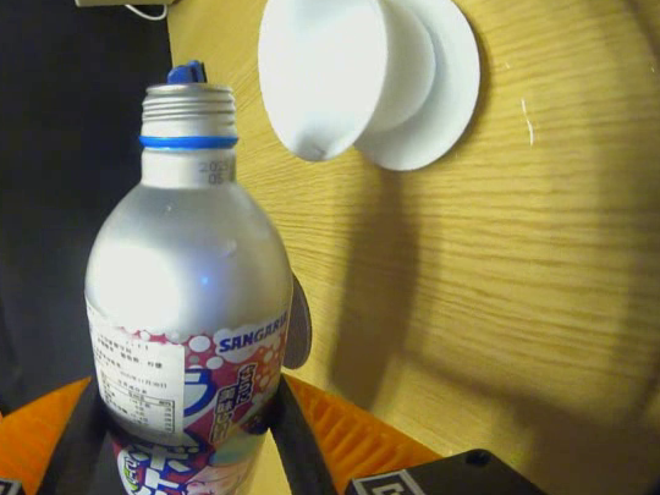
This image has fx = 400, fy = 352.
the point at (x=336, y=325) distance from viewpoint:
22.6 cm.
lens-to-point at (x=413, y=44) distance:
10.5 cm.
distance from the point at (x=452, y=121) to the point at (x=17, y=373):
56.5 cm.
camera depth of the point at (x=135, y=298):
8.4 cm.
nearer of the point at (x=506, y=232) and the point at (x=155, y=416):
The point at (x=155, y=416).
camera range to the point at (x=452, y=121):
11.9 cm.
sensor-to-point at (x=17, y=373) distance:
37.4 cm.
